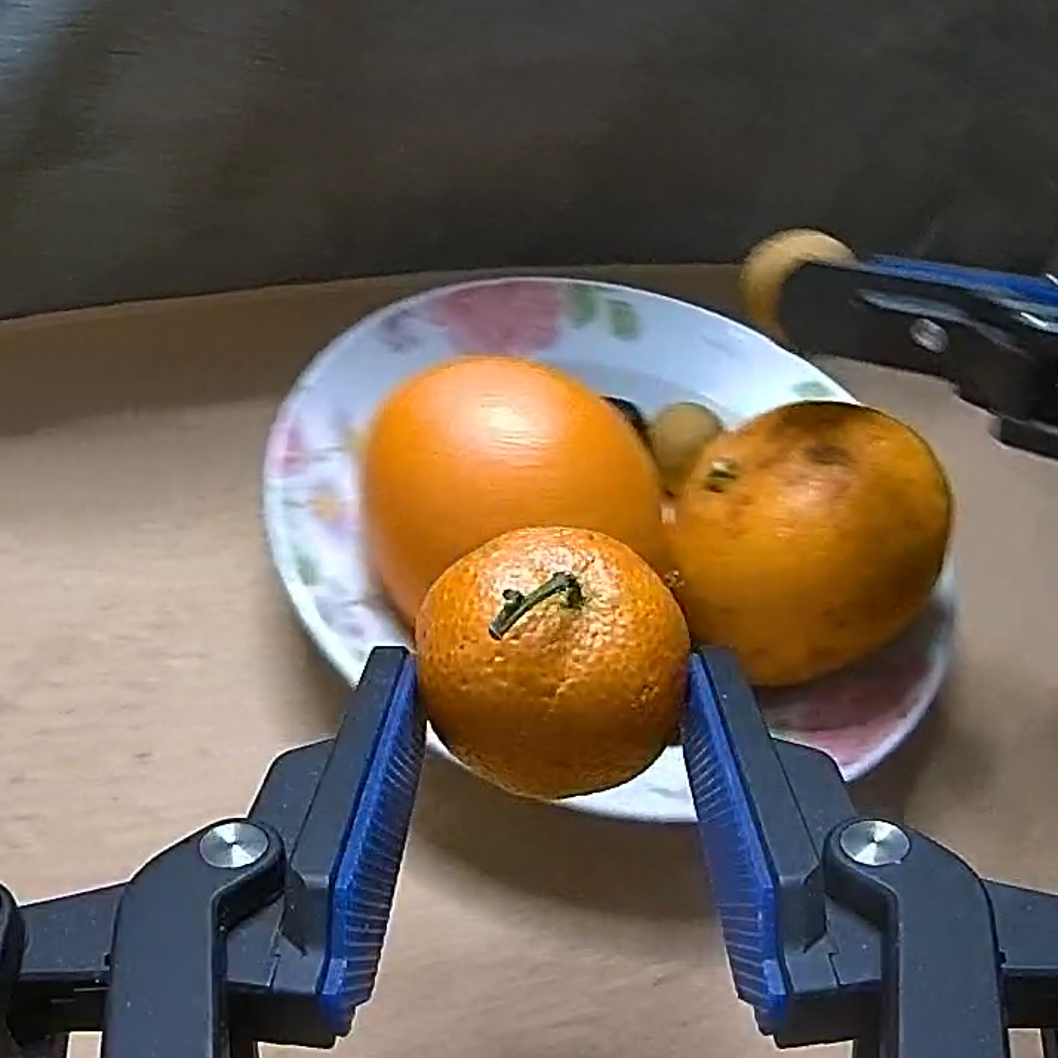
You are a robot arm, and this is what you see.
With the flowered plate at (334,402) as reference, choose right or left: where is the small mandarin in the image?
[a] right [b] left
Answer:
a
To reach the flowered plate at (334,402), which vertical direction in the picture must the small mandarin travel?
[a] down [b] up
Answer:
b
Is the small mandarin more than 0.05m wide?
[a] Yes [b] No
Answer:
b
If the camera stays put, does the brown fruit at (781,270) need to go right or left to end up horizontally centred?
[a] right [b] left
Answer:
b
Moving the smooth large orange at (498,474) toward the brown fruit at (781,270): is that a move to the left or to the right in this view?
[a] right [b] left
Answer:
a
